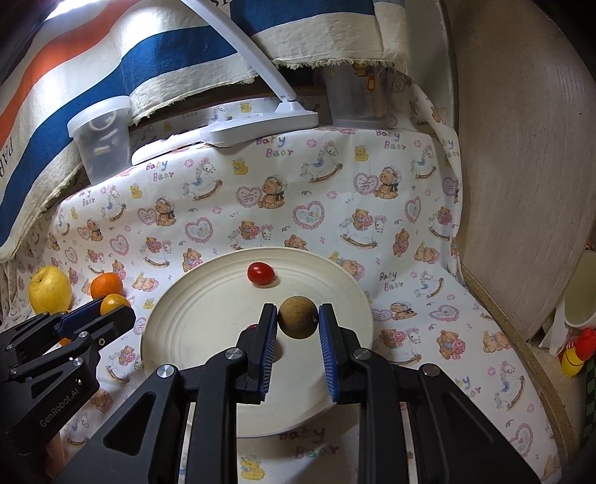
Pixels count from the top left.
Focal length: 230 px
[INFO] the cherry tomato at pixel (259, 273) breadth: 3 cm
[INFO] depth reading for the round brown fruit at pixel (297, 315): 12 cm
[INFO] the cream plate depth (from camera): 20 cm
